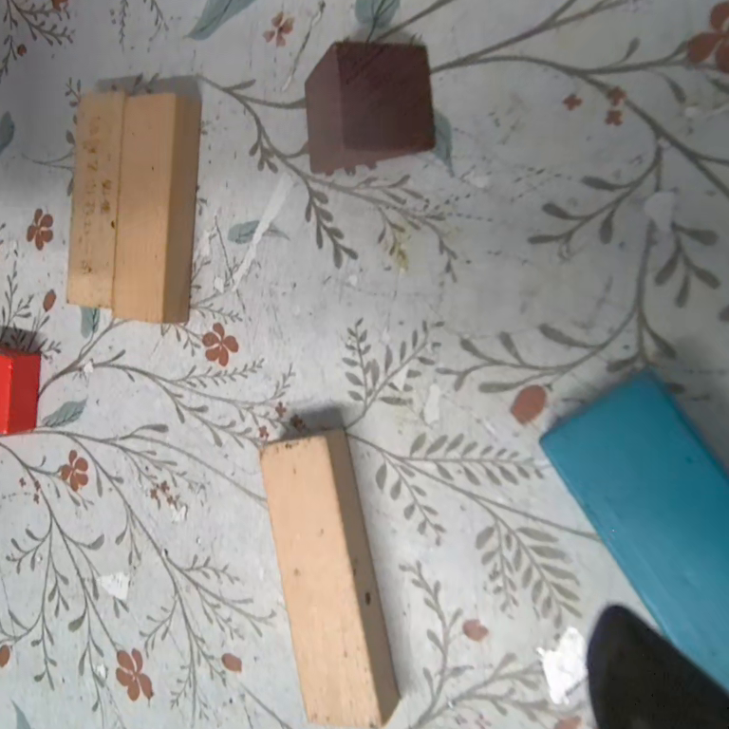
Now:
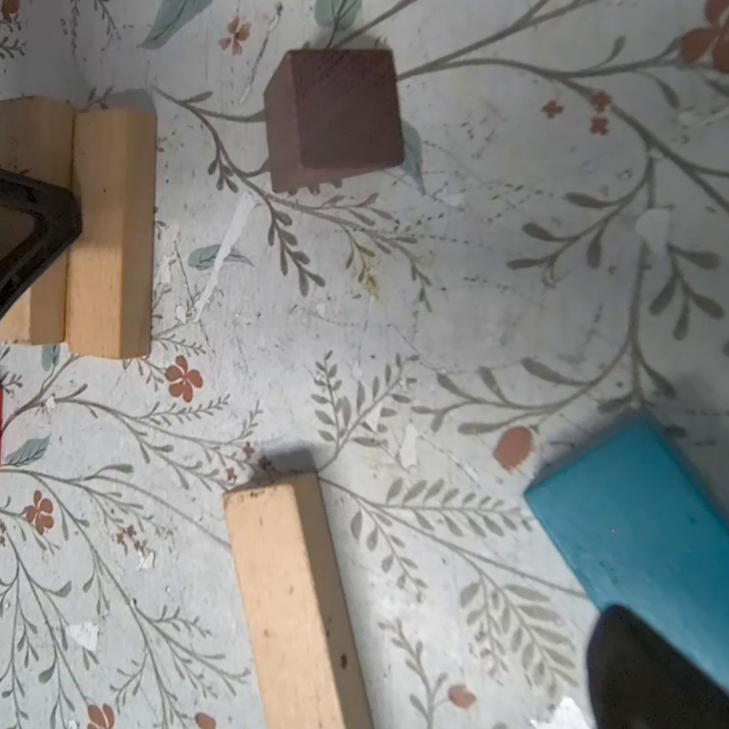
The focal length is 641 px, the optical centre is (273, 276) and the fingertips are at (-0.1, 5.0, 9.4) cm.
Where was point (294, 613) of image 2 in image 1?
[324, 553]
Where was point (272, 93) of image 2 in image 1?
[314, 82]
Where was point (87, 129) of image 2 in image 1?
[137, 112]
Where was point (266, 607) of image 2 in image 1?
[297, 548]
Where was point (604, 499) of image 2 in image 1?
[611, 447]
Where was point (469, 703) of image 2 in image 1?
[482, 636]
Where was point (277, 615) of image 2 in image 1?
[307, 555]
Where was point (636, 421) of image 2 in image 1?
[640, 380]
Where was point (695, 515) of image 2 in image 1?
[692, 458]
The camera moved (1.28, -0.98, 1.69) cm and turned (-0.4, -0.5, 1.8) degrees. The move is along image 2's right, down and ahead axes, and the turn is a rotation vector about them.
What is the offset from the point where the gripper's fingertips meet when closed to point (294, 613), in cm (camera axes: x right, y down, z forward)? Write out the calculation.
Match in image 1: (324, 553)
Lens distortion: small
Without the rotation = (324, 553) rotated by (0.4, 0.5, -1.8) degrees = (338, 546)
Disparity in y = 546 - 613 = -67 px
Pixels from centre = 546 - 276 = 270 px
Depth = (focal length * move down - pixels from centre * move ahead) / disparity = (641 * (-0.98) - 270 * 1.69) / (-67) = (-628.18 - 456.3) / (-67) = -1084.48 / (-67) = 16.2 cm
Right of the camera: about 0.5 cm
Down from the camera: about 8.0 cm
Offset = (right, down, depth) - fingertips = (0.5, 8.0, 16.2) - (-0.1, 5.0, 9.4) = (0.6, 3.0, 6.8) cm
Is that point where the fingertips would close? no
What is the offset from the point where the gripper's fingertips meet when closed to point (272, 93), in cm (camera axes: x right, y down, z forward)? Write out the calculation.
Match in image 1: (314, 82)
Lens distortion: small
Without the rotation = (314, 82) rotated by (0.4, 0.5, -1.8) degrees = (314, 76)
Disparity in x = 314 - 272 = 42 px
Pixels from centre = 314 - 273 = 41 px
Depth = (focal length * move right - pixels from centre * move ahead) / disparity = (641 * 1.28 - 41 * 1.69) / 42 = (820.48 - 69.29) / 42 = 751.19 / 42 = 17.9 cm
Right of the camera: about 0.0 cm
Down from the camera: about -4.8 cm
Offset = (right, down, depth) - fingertips = (0.0, -4.8, 17.9) - (-0.1, 5.0, 9.4) = (0.1, -9.8, 8.5) cm
Is that point where the fingertips would close? no
